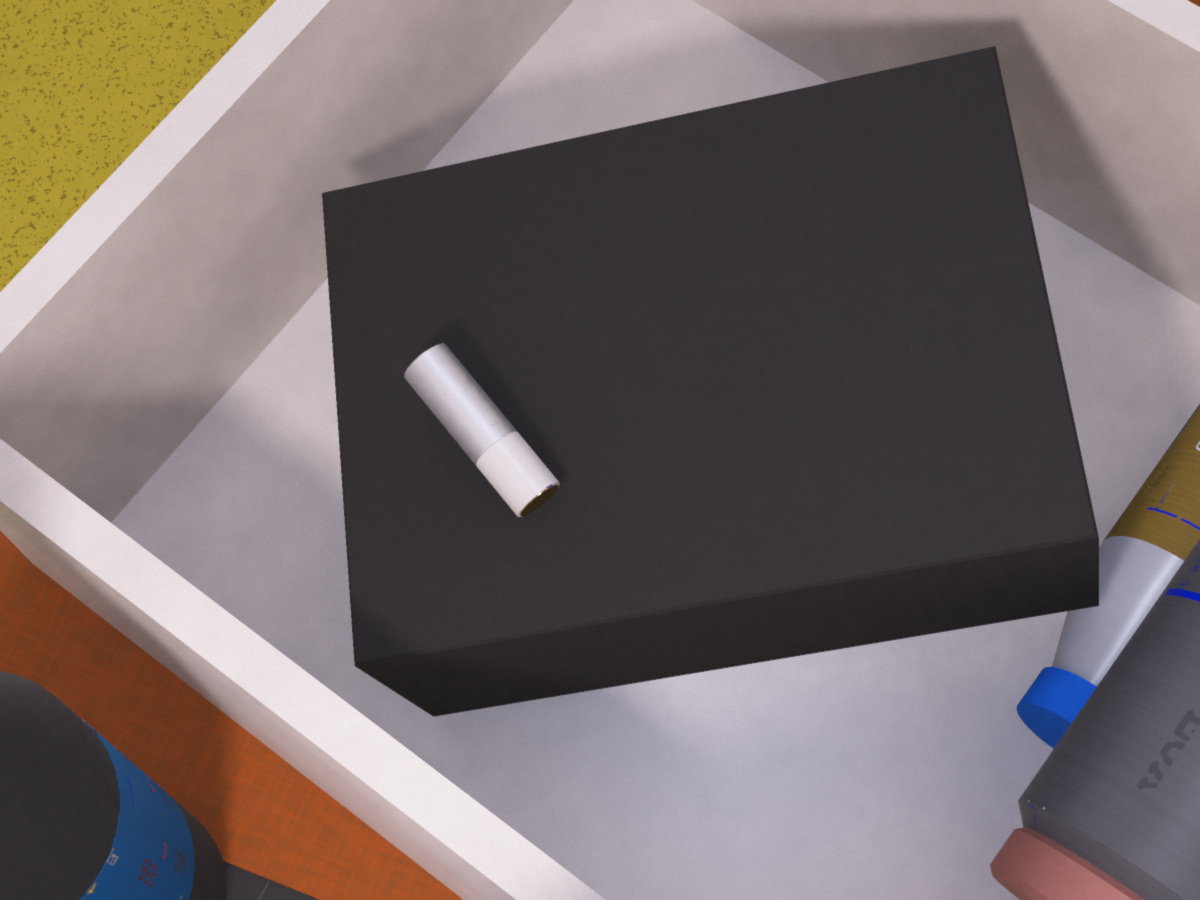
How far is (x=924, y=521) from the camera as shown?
50.8 centimetres

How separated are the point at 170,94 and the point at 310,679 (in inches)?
50.04

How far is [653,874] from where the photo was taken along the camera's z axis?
575 mm

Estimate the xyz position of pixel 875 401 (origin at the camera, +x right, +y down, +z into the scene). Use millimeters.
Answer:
(72, -13, 521)

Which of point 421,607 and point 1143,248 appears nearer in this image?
point 421,607

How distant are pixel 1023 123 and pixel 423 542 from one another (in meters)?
0.23

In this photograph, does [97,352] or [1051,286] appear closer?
[97,352]

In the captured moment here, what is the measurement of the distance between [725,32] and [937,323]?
19.8 centimetres

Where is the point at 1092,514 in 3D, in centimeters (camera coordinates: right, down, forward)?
(12.4, 1.6, 49.8)

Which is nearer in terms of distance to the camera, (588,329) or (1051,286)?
(588,329)

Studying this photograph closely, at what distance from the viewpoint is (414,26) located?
60.4cm

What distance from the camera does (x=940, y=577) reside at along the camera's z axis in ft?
1.69

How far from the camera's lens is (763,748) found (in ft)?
1.93

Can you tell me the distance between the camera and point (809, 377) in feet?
1.73

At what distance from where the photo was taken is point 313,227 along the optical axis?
0.62 meters

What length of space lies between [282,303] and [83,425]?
87 mm

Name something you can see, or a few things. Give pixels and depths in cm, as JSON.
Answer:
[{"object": "battery", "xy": [481, 430], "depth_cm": 52.4}]

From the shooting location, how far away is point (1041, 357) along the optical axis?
0.51m
